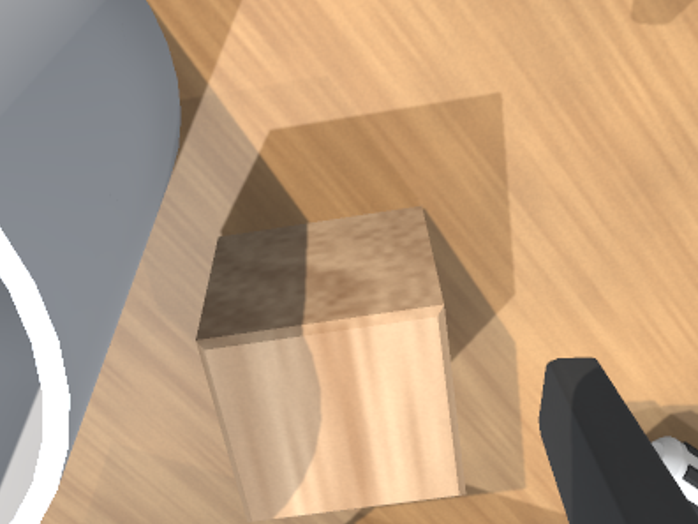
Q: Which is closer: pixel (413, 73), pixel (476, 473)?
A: pixel (413, 73)
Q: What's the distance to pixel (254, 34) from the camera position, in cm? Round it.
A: 18
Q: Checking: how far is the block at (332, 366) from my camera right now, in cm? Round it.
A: 16
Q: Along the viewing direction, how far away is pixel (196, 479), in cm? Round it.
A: 23
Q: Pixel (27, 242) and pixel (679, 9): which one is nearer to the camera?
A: pixel (27, 242)
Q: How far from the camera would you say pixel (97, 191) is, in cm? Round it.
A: 12
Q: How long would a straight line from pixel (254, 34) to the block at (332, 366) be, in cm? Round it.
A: 7
